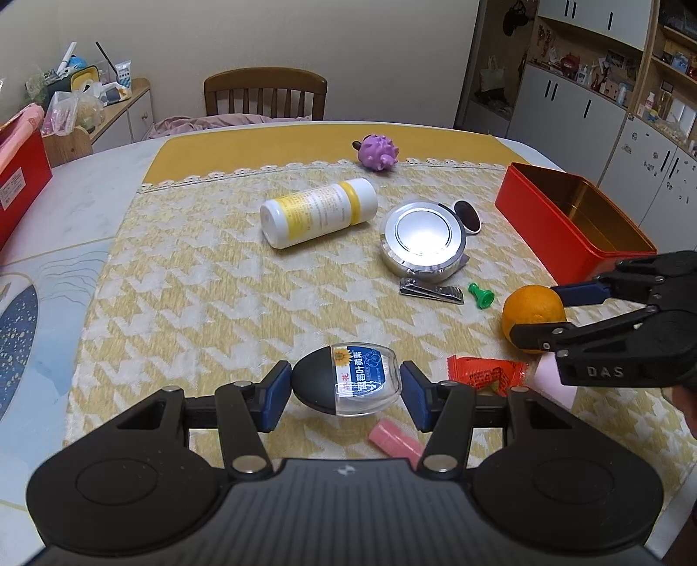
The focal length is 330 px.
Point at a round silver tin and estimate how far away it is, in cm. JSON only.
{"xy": [422, 236], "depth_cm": 26.9}
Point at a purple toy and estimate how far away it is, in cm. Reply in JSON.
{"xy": [378, 154], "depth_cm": 39.1}
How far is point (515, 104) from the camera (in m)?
2.128
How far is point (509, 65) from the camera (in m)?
2.241
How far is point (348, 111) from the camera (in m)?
1.173
